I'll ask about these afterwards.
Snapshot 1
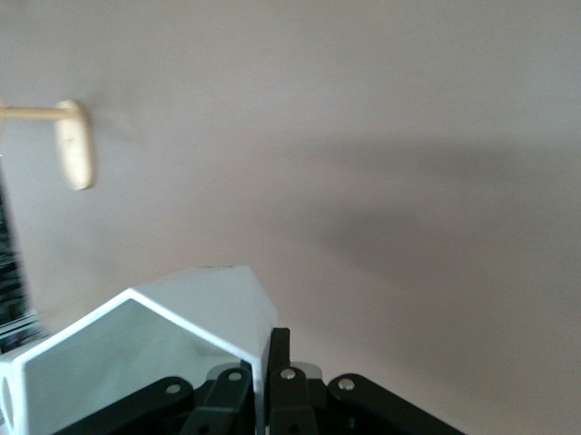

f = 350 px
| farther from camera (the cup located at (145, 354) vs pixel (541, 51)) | pixel (541, 51) |
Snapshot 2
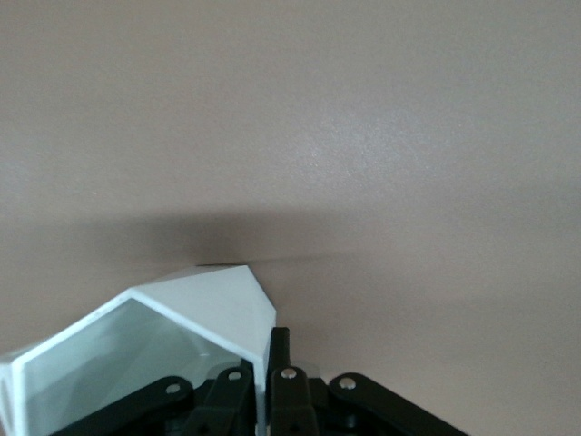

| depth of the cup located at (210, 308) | 5.5in |
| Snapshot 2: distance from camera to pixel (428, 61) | 7.4in |
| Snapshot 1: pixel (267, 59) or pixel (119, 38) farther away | pixel (119, 38) |
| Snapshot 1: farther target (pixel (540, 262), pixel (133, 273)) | pixel (133, 273) |
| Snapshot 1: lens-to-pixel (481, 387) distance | 15.5in |
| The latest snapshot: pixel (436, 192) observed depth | 7.7in |
